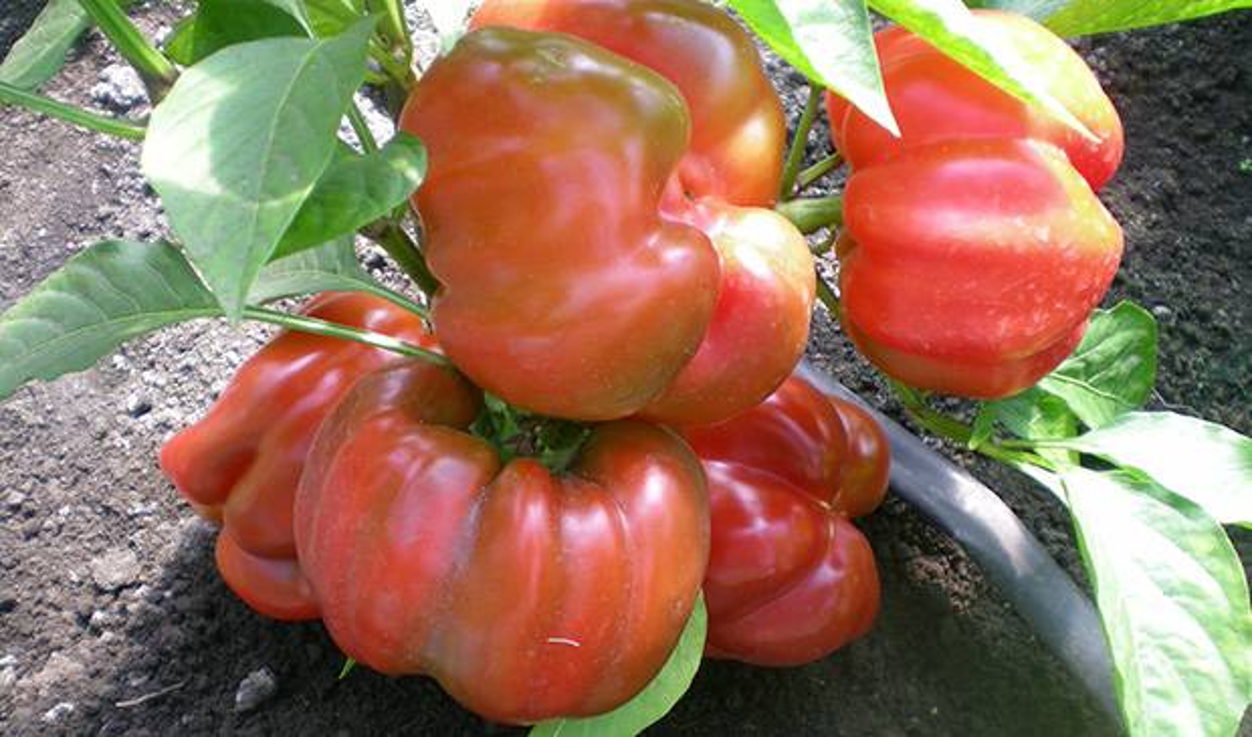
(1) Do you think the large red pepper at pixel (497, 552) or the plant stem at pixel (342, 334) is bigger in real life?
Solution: The large red pepper
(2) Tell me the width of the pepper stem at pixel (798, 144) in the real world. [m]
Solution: ~0.004 m
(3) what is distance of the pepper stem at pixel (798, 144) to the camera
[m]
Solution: ~0.521 m
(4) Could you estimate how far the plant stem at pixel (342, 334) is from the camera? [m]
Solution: ~0.499 m
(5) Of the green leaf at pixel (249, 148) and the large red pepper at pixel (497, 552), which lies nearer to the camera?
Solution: The green leaf
